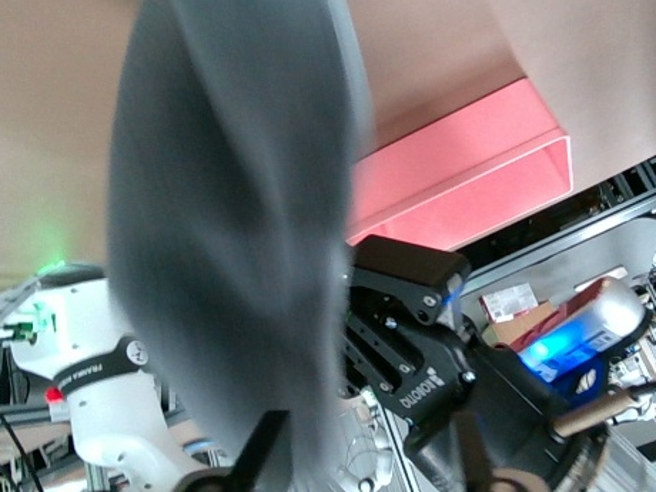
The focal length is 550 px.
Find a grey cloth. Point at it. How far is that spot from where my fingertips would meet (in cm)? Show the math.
Where the fingertips would meet: pixel (372, 441), depth ~ 16.4 cm
Grey cloth: pixel (246, 104), depth ~ 20.0 cm
Forward = object depth - fingertip depth = 20.0 - 16.4 = 3.6 cm
Right of the fingertips ~ -4.8 cm
Down from the fingertips ~ -10.9 cm
Total distance = sqrt(forward**2 + right**2 + down**2) = sqrt(3.6**2 + (-4.8)**2 + (-10.9)**2) = 12.4 cm
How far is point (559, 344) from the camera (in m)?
0.285
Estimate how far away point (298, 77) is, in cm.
20.5
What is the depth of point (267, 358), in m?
0.199
